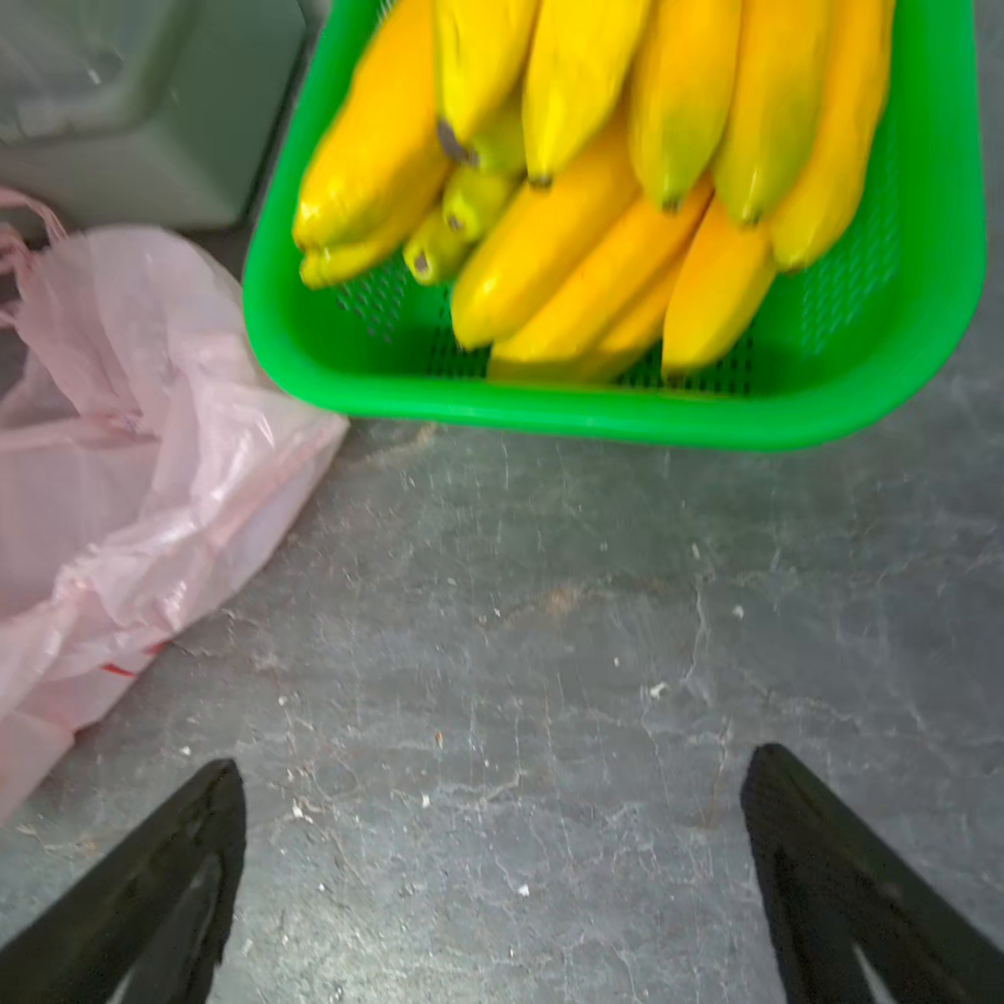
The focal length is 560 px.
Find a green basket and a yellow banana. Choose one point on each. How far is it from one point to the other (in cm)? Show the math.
Green basket: at (922, 256), depth ≈ 18.2 cm
Yellow banana: at (587, 33), depth ≈ 16.5 cm
Offset in the image plane ≈ 12.4 cm
Depth offset = 18.2 − 16.5 = 1.7 cm
Straight-line distance = √(offset in the image plane² + depth offset²) = √(12.4² + 1.7²) = 12.5 cm
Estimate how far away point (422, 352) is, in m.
0.33
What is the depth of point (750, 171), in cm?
19.2
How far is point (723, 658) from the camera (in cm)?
24.5
